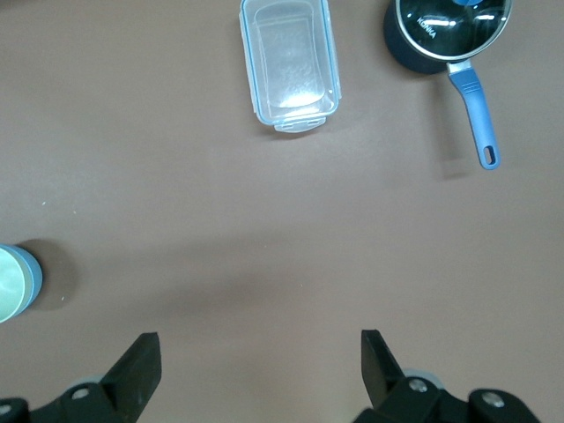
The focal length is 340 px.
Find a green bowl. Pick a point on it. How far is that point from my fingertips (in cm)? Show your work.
Where the fingertips would meet: pixel (261, 337), depth ≈ 16.4 cm
Green bowl: pixel (11, 284), depth ≈ 62.0 cm
Forward = object depth - fingertip depth = 62.0 - 16.4 = 45.6 cm
Right of the fingertips ≈ -49.0 cm
Down from the fingertips ≈ 7.1 cm
Distance = √(forward² + right² + down²) = √(45.6² + (-49.0)² + 7.1²) = 67.3 cm
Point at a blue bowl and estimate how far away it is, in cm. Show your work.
Pixel: (33, 277)
Edge pixels: (21, 248), (21, 312)
Apparent span = 312 - 248 = 64 px
Physical span ≈ 11.1 cm
Depth = focal length · physical span / apparent span = 340 · 11.1 / 64 = 59.0 cm
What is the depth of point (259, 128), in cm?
60.6
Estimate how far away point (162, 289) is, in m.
0.640
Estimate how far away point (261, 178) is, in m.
0.616
